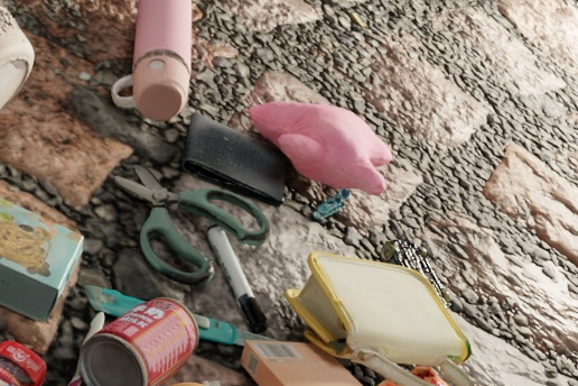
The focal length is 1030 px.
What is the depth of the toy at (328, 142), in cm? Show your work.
Opposite edges: (250, 120), (391, 155)
Real size parallel to the image plane ≈ 16.5 cm
Size in the image = √((391 − 250)² + (155 − 120)²) = 145 px
Depth = focal length × real size ÷ size in the image = 1030 × 16.5 ÷ 145 = 117.2 cm
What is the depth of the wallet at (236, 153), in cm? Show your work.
Opposite edges: (186, 139), (286, 181)
Real size parallel to the image plane ≈ 11.9 cm
Size in the image = √((286 − 186)² + (181 − 139)²) = 108 px
Depth = focal length × real size ÷ size in the image = 1030 × 11.9 ÷ 108 = 113.5 cm
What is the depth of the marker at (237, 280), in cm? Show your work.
Opposite edges: (212, 226), (262, 334)
Real size parallel to the image plane ≈ 11.6 cm
Size in the image = √((262 − 212)² + (334 − 226)²) = 119 px
Depth = focal length × real size ÷ size in the image = 1030 × 11.6 ÷ 119 = 100.4 cm
